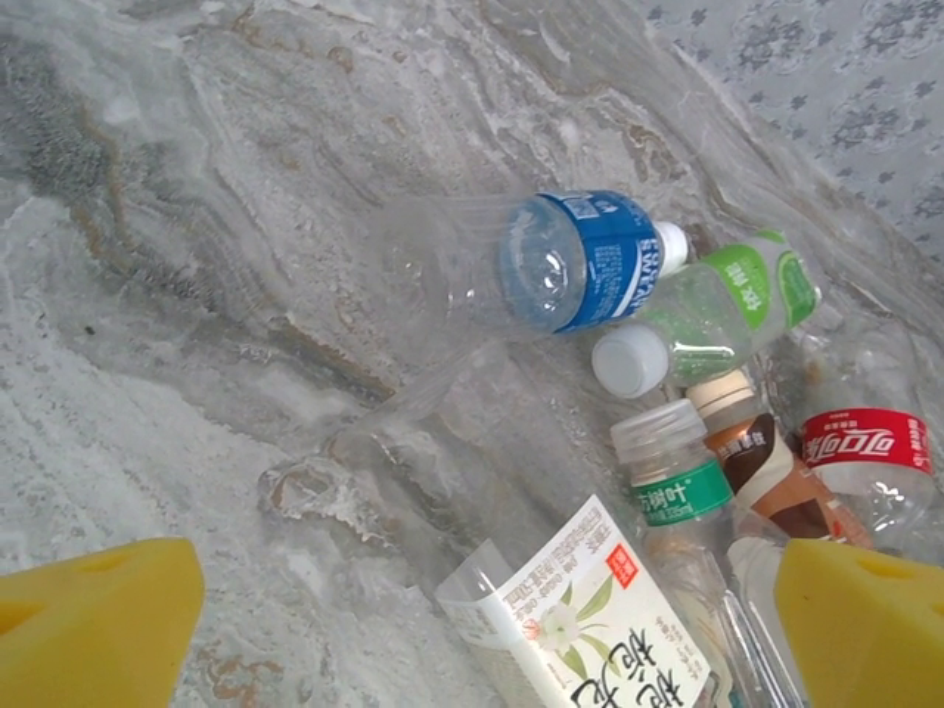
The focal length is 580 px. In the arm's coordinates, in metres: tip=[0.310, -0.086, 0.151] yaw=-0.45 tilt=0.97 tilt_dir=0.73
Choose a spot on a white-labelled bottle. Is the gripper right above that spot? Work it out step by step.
White-labelled bottle: at (605, 620)
Where the gripper would land: (300, 592)
Offset right in the image ≈ 0.092 m
Offset up in the image ≈ -0.009 m
Image right, in the arm's axes = (cos(yaw), sin(yaw)) = (cos(-0.45), sin(-0.45)) = (0.900, -0.435)
Image up, in the arm's axes = (-sin(yaw), cos(yaw)) = (0.435, 0.900)
Move = offset right · image right + offset up · image up = 0.092 · (0.900, -0.435) + (-0.009) · (0.435, 0.900) = (0.079, -0.048) m
Goal = tip + move = (0.310, -0.086) + (0.079, -0.048) = (0.389, -0.134) m
Distance to move = √(0.079² + (-0.048)²) = 0.092 m
Lined up (within 0.02 m)? 0.092 ≥ 0.02, so no
